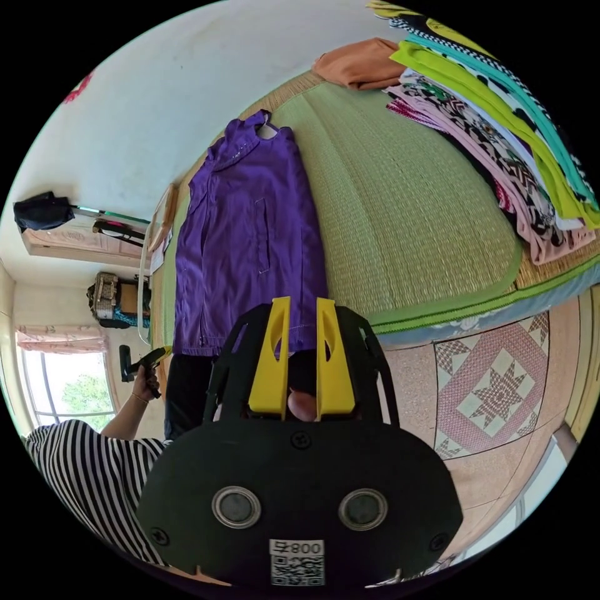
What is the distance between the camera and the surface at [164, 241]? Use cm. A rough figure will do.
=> 88 cm.
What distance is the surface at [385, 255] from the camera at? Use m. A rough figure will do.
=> 0.23 m.
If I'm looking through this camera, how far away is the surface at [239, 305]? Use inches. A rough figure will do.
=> 15 in.
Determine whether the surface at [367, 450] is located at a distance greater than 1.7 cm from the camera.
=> Yep.
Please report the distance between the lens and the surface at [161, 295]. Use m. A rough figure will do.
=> 0.85 m.
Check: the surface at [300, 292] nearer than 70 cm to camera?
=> Yep.
